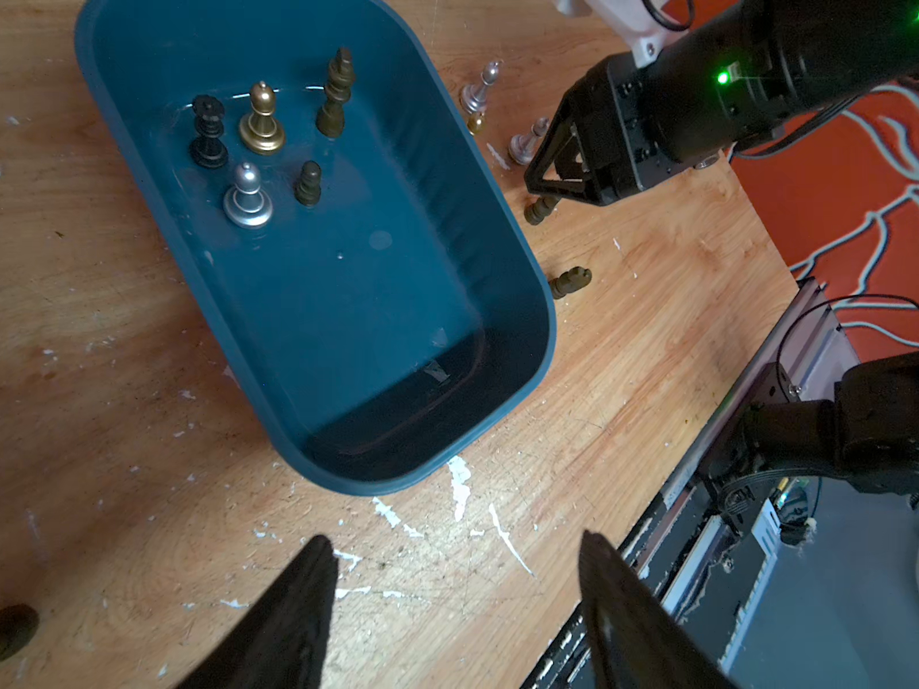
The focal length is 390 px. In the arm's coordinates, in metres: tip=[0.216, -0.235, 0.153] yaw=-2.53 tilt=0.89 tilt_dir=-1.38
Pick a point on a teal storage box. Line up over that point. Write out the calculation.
Teal storage box: pixel (359, 311)
Going straight down, the gripper lands at: (341, 506)
Error right in the image ≈ 0.001 m
Error up in the image ≈ 0.106 m
Image right, in the arm's axes = (cos(yaw), sin(yaw)) = (cos(-2.53), sin(-2.53)) = (-0.819, -0.574)
Image up, in the arm's axes = (-sin(yaw), cos(yaw)) = (0.574, -0.819)
Move = error right × image right + error up × image up = 0.001 × (-0.819, -0.574) + 0.106 × (0.574, -0.819) = (0.060, -0.087) m
Goal = tip + move = (0.216, -0.235) + (0.060, -0.087) = (0.276, -0.322) m
Distance to move = √(0.060² + (-0.087)²) = 0.106 m
Lined up before the move (within 0.02 m)? 0.106 ≥ 0.02, so no
